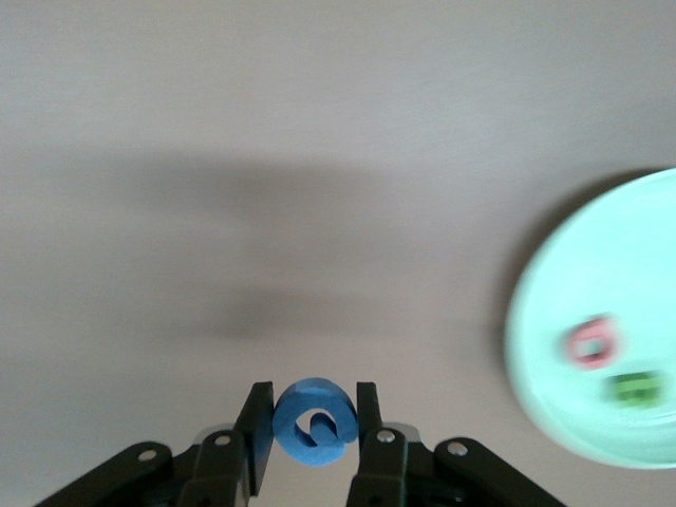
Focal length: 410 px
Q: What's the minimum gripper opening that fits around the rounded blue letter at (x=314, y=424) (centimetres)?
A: About 3.1 cm, judging by the image.
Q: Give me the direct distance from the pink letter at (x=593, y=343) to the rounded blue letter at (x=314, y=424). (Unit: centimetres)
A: It comes to 21.3 cm.
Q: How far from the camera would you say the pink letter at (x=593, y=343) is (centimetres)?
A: The camera is 26.9 cm from the pink letter at (x=593, y=343).
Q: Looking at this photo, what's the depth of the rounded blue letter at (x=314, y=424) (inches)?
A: It's roughly 5.9 in from the lens.
